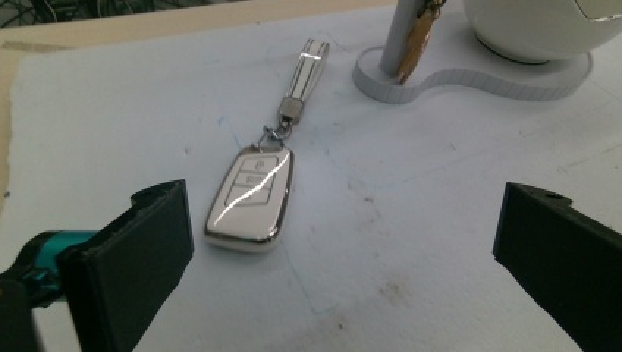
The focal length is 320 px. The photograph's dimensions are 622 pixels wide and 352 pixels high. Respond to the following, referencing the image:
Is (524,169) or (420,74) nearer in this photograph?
(524,169)

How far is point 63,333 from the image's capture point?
139mm

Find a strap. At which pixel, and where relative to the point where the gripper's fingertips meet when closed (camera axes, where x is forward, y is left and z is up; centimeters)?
(307, 65), offset (13.3, 1.3, 9.3)

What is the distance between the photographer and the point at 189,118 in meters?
0.226

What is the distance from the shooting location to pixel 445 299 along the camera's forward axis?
16.8 centimetres

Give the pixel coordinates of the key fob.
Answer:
(250, 198)

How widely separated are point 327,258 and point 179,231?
4.22 inches

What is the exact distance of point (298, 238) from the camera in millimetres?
181

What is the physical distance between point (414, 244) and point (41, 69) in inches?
11.65

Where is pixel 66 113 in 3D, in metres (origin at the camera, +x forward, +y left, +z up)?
(0.217, 0.168, 0.043)

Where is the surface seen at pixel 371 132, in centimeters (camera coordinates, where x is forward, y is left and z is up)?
(23.5, -4.5, 3.2)

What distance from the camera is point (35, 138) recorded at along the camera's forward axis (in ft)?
0.665

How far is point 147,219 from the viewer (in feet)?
0.224

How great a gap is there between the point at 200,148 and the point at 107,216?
66 mm

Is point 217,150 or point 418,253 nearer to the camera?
point 418,253

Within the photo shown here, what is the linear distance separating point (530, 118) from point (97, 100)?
0.338m

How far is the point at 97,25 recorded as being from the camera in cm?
31.0

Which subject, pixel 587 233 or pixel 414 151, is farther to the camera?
pixel 414 151

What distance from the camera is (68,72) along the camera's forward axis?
0.240 m
